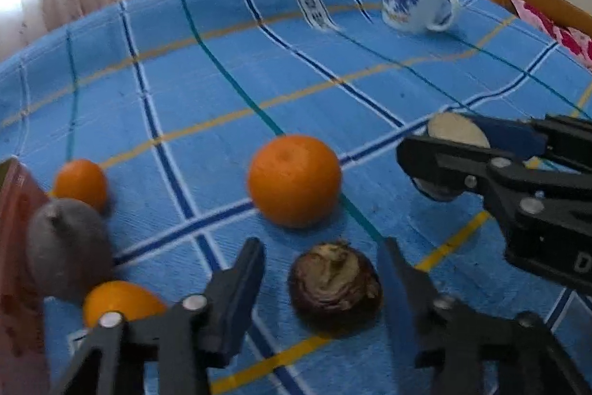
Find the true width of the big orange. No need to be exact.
4 centimeters

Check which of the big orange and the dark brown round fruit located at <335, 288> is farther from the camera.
The big orange

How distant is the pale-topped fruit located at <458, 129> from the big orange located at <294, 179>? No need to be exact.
8 centimeters

